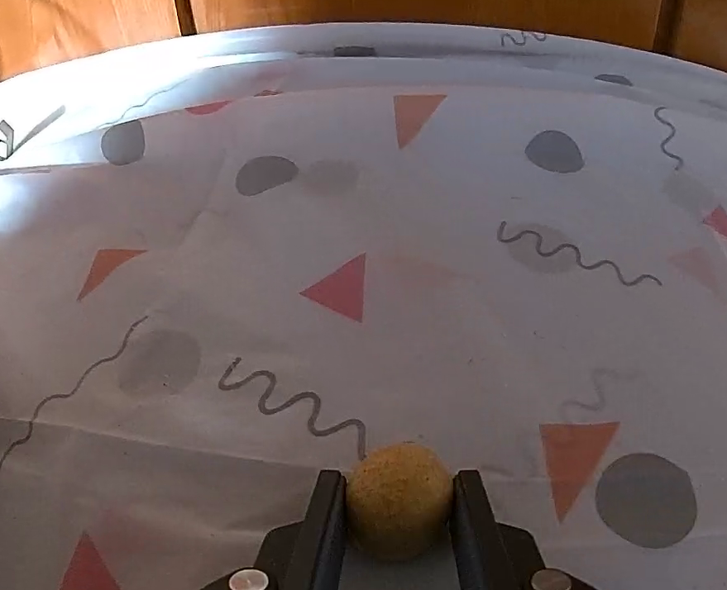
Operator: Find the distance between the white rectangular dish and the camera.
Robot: White rectangular dish not found.
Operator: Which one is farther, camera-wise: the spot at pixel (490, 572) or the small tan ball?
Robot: The small tan ball.
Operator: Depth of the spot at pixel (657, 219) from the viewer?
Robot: 20.0 centimeters.
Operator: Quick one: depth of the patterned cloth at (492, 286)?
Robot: 17.5 centimeters.
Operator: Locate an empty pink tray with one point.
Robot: Empty pink tray not found.
